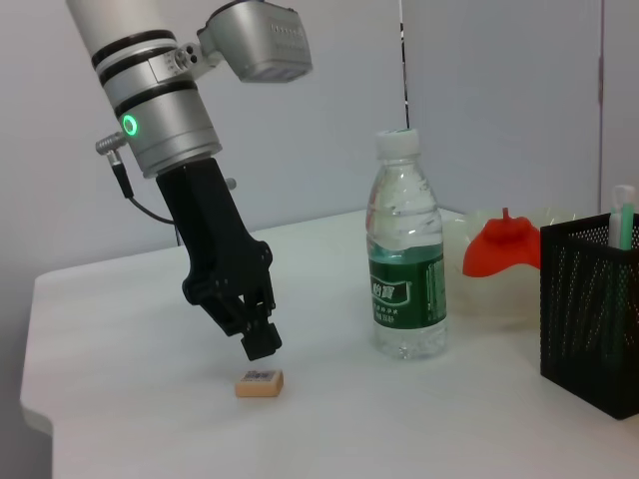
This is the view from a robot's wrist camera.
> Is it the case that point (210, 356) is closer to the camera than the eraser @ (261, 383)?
No.
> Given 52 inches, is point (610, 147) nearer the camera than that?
Yes.
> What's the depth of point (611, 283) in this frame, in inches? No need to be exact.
I'd say 14 inches.
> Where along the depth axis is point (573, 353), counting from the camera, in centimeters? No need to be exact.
40 centimeters from the camera.
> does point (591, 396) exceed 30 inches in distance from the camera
No.
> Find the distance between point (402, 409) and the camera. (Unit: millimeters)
409 millimeters from the camera.
